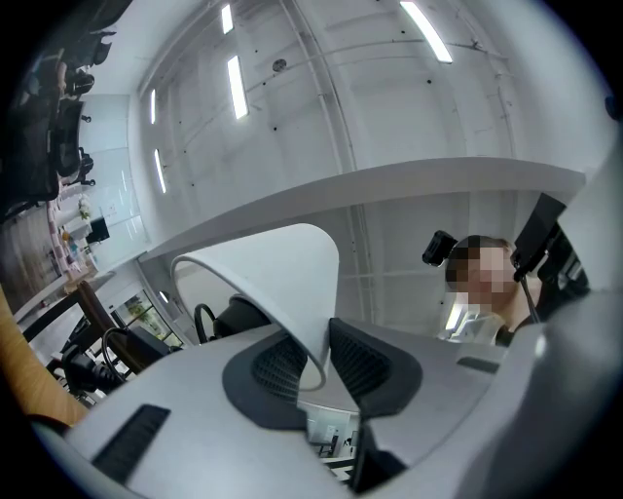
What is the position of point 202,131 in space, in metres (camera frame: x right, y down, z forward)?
(-2.667, -2.849, 2.486)

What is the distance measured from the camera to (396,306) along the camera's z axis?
99.82 inches

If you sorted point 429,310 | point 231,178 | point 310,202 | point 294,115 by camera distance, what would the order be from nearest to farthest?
point 310,202, point 294,115, point 429,310, point 231,178

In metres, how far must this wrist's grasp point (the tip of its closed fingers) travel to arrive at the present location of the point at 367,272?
2.52

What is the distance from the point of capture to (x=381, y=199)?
2.837 ft

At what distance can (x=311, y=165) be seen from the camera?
2.21 metres

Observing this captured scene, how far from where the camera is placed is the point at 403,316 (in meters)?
2.58

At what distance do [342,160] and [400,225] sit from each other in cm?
128.4

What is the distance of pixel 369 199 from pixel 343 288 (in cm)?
218.9

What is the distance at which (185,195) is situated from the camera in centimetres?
345.4

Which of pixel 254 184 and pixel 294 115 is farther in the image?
pixel 254 184

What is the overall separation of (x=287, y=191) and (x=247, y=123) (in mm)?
2587

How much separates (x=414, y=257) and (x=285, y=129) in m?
3.03

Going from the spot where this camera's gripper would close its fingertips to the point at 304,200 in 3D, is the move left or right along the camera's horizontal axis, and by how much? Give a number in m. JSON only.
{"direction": "left", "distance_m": 0.073}

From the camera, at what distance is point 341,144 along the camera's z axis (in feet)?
5.97

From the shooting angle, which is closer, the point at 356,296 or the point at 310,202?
the point at 310,202

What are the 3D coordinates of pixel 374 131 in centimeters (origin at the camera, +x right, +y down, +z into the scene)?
(82.6, -159.3, 159.7)

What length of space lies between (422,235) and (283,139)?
275.7 centimetres

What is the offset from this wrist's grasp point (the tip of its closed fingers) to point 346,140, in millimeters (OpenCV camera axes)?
(453, -1570, 1666)

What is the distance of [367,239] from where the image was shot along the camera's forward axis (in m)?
2.22

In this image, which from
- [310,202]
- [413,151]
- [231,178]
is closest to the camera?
[310,202]

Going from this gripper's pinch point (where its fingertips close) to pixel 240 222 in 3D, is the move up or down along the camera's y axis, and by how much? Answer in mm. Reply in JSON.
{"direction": "up", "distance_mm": 298}

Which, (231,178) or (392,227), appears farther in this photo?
(231,178)

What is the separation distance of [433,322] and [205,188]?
20.126 feet

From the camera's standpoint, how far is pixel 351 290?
8.871ft

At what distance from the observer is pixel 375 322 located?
2.81m

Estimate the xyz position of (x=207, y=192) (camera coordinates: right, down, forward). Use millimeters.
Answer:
(-2679, -1430, 3147)
